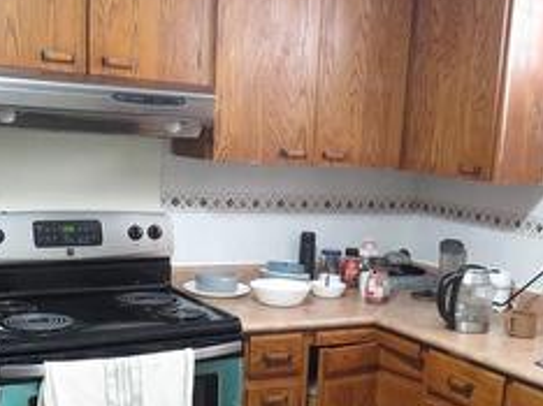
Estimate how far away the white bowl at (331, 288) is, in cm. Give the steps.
Edge pixels: (311, 289), (347, 286)
Real size ≈ 13.0 cm
Apparent size = √((347 − 311)² + (289 − 286)²) = 36 px
Focal length ≈ 840 px
Distance = focal length × real size / apparent size = 840 × 13.0 / 36 = 303.3 cm
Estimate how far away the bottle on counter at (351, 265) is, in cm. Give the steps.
Edge pixels: (353, 247), (348, 288)
Real size ≈ 15.9 cm
Apparent size = √((353 − 348)² + (288 − 247)²) = 41 px
Distance = focal length × real size / apparent size = 840 × 15.9 / 41 = 325.8 cm
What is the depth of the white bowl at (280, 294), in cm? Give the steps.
Edge pixels: (250, 290), (310, 293)
Real size ≈ 20.2 cm
Apparent size = √((310 − 250)² + (293 − 290)²) = 60 px
Distance = focal length × real size / apparent size = 840 × 20.2 / 60 = 282.8 cm
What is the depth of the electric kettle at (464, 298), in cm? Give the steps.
Edge pixels: (466, 264), (466, 333)
Real size ≈ 22.0 cm
Apparent size = 333 − 264 = 69 px
Distance = focal length × real size / apparent size = 840 × 22.0 / 69 = 267.8 cm
